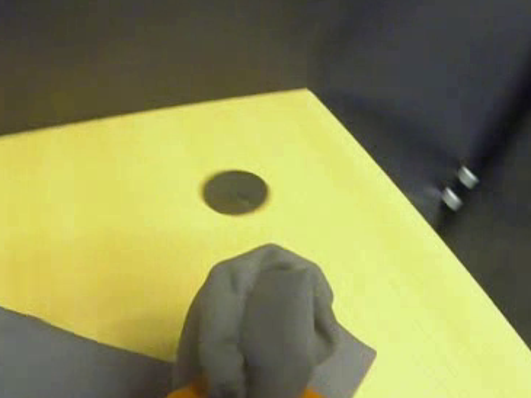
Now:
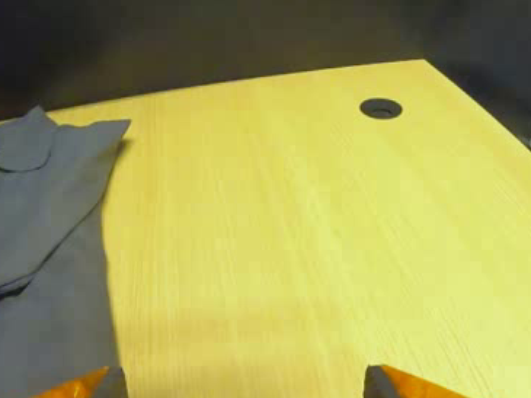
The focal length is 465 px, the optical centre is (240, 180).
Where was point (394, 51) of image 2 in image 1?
[269, 81]
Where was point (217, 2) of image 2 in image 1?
out of view
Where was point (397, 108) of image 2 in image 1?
[255, 196]
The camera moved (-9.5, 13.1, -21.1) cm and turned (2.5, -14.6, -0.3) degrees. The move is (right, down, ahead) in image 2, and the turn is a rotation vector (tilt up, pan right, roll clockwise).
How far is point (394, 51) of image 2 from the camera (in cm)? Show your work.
Match in image 1: (269, 81)
Lens distortion: too large to triangulate
Depth ≈ 62.8 cm
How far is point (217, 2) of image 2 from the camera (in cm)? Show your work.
Match in image 1: out of view, so can't triangulate
Depth ≈ 52.5 cm
